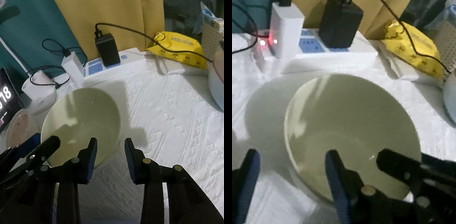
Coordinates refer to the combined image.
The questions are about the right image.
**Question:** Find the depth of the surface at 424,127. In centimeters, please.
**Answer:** 27.5

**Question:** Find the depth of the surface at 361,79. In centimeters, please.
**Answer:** 17.4

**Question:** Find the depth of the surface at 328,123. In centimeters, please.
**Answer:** 19.0

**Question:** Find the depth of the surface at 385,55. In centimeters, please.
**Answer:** 33.1

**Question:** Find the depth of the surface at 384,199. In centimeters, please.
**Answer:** 7.7

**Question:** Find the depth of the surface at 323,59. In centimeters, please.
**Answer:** 24.7

